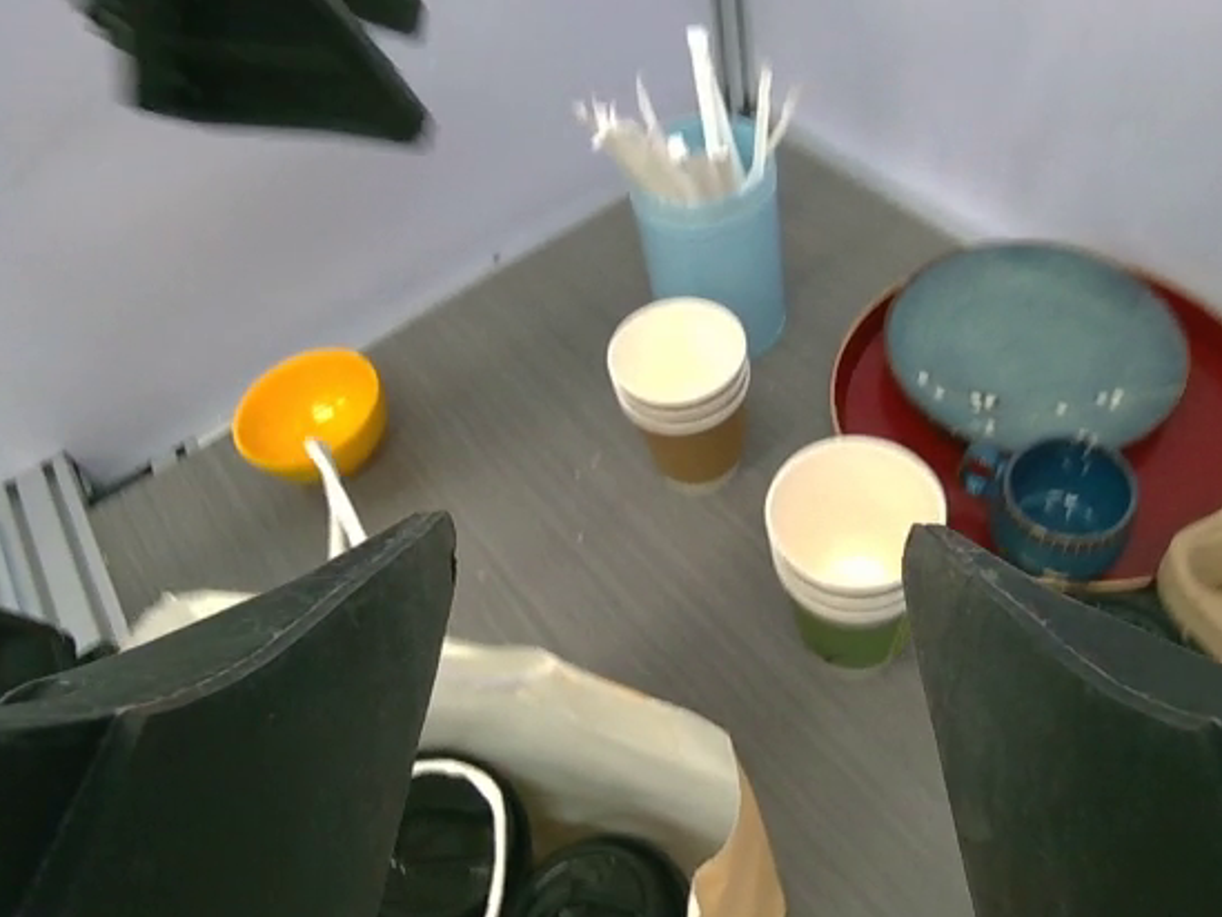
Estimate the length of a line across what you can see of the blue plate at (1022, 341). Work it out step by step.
Physical size ≈ 20.9 cm
Edges: (887, 346), (1187, 346)
Size in the image = 1187 - 887 = 300 px
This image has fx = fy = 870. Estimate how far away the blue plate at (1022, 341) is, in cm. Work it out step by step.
Depth = focal length * physical size / size in the image = 870 * 20.9 / 300 = 60.6 cm
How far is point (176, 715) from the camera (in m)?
0.070
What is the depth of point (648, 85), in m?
0.868
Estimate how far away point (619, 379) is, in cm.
54.1
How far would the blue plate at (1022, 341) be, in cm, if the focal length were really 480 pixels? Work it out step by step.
Depth = focal length * physical size / size in the image = 480 * 20.9 / 300 = 33.4 cm
